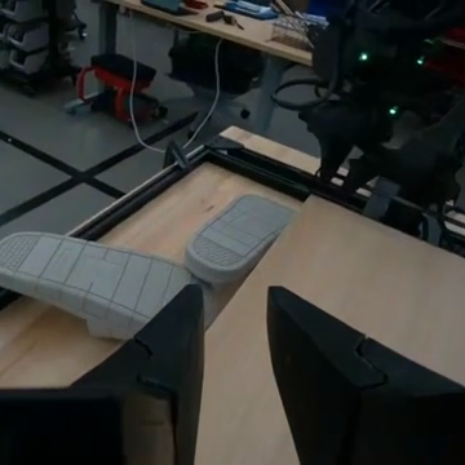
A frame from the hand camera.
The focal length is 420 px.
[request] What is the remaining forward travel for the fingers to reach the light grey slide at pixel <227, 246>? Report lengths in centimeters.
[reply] 37.3cm
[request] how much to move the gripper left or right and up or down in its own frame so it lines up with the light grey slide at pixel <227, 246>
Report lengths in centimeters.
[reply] 2.4cm right and 12.7cm down
